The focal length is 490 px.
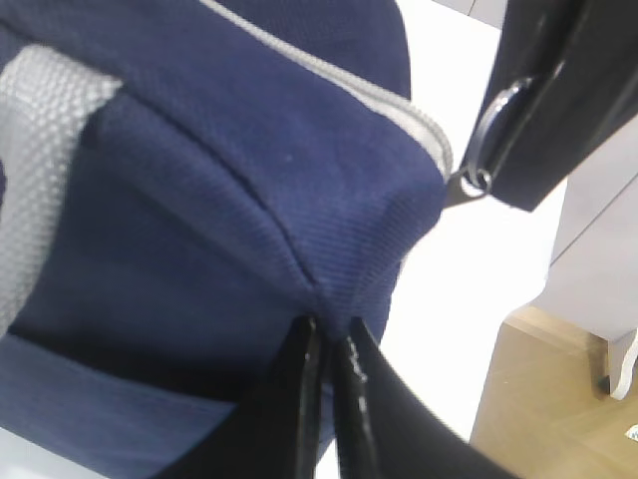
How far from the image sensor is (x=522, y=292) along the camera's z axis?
0.329 meters

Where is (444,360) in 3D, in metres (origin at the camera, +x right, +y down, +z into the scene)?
(0.071, 0.078, 0.279)

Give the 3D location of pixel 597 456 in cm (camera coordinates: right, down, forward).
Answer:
(77.4, 64.7, 137.1)

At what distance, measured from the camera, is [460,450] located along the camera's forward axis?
0.218 ft

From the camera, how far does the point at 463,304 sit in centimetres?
30.9

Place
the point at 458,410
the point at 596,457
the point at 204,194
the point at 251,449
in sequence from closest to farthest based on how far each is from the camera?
the point at 251,449, the point at 204,194, the point at 458,410, the point at 596,457

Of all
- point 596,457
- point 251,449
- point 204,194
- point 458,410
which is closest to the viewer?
point 251,449

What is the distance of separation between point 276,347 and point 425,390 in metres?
0.168

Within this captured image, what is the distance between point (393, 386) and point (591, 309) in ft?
4.880

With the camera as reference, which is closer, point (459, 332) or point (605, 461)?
point (459, 332)

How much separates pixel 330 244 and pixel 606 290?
138.2cm

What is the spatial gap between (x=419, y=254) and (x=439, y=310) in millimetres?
42

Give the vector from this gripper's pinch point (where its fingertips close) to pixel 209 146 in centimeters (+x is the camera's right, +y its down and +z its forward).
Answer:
(-2.3, -4.7, -2.6)

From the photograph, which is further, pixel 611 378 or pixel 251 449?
pixel 611 378

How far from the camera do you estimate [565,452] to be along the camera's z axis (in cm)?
135.5

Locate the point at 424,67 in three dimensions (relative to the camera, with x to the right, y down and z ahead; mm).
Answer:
(103, -153, 484)

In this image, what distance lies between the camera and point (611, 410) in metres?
1.485

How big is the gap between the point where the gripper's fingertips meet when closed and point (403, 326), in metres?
0.174

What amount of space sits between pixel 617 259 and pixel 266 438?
50.39 inches

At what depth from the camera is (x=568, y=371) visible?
1.539 metres

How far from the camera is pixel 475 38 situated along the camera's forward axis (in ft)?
1.818

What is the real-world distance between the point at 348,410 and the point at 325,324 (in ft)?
0.091

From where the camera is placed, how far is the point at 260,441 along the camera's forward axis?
0.069 meters

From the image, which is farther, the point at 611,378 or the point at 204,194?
the point at 611,378

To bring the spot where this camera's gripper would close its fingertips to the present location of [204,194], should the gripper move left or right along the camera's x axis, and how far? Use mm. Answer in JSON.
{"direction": "left", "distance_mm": 24}

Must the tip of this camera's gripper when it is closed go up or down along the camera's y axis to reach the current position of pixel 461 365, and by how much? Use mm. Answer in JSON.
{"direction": "down", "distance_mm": 49}

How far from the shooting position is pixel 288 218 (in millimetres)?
97
